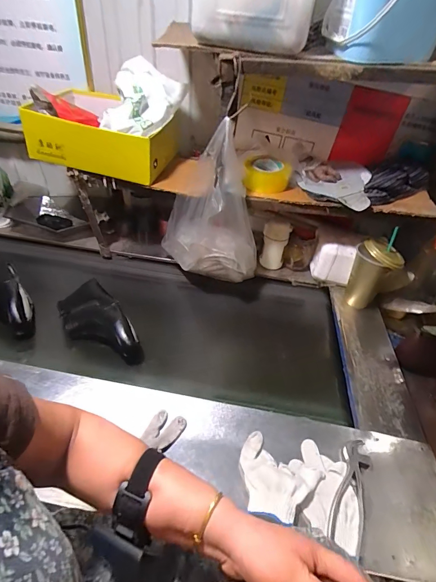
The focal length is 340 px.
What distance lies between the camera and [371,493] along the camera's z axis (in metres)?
0.569

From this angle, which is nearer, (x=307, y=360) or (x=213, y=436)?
(x=213, y=436)

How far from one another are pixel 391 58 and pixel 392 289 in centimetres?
58.7

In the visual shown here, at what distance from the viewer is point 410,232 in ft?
3.491

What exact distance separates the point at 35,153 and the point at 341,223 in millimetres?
903

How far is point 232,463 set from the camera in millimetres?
587

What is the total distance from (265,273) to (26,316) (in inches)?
26.24

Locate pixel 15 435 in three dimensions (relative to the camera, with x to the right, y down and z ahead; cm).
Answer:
(-17.5, 12.5, 29.3)

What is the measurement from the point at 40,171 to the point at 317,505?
4.103ft

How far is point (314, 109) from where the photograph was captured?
0.983 meters

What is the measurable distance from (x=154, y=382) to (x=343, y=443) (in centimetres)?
40.0

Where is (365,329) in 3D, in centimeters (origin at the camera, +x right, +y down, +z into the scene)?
(43.6, 11.2, 100.4)

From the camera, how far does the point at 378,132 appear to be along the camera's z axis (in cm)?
102.4

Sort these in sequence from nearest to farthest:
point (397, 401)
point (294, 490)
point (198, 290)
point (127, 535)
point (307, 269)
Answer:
1. point (127, 535)
2. point (294, 490)
3. point (397, 401)
4. point (198, 290)
5. point (307, 269)

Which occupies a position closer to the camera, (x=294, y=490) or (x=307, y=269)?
(x=294, y=490)

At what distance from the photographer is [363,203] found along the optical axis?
31.63 inches

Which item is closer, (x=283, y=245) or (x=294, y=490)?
(x=294, y=490)

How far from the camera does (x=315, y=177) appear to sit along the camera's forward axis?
92.2 cm

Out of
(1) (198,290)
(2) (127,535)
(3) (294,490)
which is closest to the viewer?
(2) (127,535)

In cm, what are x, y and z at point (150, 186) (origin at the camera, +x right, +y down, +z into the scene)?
(-17.1, -26.5, 86.0)

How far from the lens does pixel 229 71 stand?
2.273 feet

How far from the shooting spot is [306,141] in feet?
3.335

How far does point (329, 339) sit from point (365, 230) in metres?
0.440
